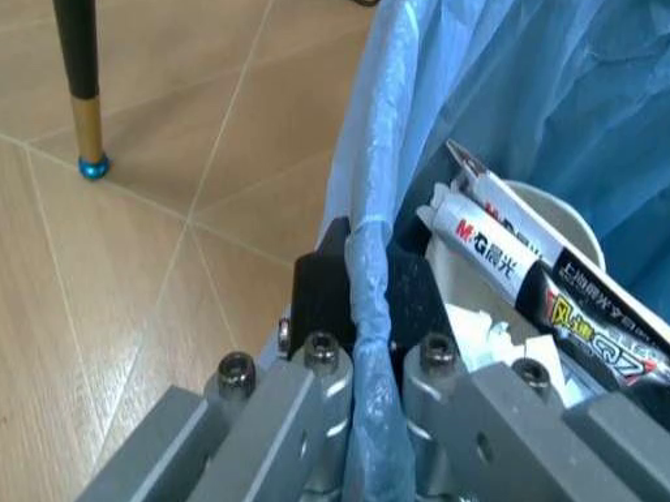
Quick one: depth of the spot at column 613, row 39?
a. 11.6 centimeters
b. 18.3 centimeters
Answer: b
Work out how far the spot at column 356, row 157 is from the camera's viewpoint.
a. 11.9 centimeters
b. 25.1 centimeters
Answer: a
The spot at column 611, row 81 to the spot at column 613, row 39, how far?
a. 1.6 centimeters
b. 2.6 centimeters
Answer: a
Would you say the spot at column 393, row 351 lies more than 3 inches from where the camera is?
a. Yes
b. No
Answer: a
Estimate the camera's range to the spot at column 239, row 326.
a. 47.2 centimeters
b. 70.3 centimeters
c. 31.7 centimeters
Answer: a
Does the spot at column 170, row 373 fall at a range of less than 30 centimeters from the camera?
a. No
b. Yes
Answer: a
